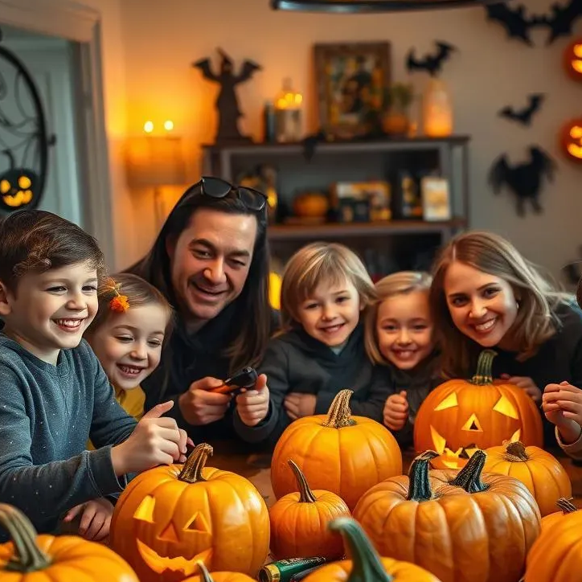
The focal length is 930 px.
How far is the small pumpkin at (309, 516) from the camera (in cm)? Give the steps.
Edge pixels: (292, 460), (292, 558)
True size ≈ 15.9 cm
Apparent size = 558 − 460 = 98 px
Depth = focal length × true size ÷ apparent size = 930 × 15.9 ÷ 98 = 150.9 cm
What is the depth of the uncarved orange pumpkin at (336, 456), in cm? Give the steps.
Edge pixels: (275, 498), (379, 422)
True size ≈ 24.8 cm
Apparent size = √((379 − 275)² + (498 − 422)²) = 129 px
Depth = focal length × true size ÷ apparent size = 930 × 24.8 ÷ 129 = 178.8 cm
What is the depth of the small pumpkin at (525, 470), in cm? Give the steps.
Edge pixels: (485, 450), (559, 509)
True size ≈ 16.9 cm
Apparent size = √((559 − 485)² + (509 − 450)²) = 95 px
Depth = focal length × true size ÷ apparent size = 930 × 16.9 ÷ 95 = 165.4 cm
